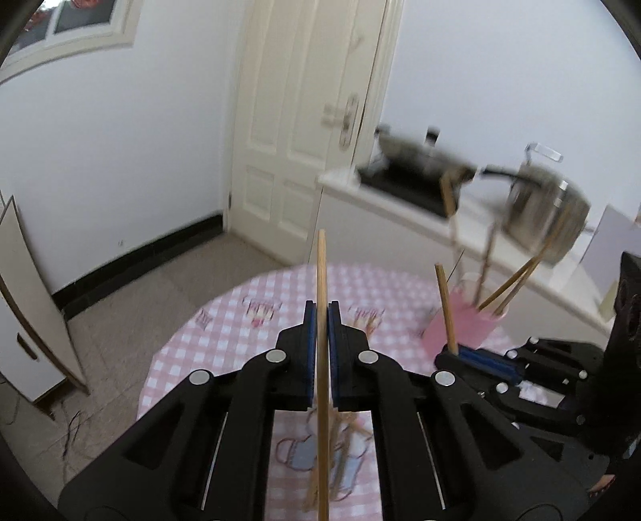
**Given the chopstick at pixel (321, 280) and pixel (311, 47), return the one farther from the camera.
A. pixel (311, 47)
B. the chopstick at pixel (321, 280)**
A

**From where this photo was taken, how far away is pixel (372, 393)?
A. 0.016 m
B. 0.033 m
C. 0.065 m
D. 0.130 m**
C

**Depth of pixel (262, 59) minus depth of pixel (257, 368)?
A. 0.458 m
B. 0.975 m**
B

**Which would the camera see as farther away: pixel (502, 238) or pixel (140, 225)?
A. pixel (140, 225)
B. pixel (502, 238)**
A

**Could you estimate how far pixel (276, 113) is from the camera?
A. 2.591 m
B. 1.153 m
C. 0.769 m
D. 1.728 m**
B

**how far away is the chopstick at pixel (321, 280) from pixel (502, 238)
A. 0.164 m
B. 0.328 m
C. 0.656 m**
C

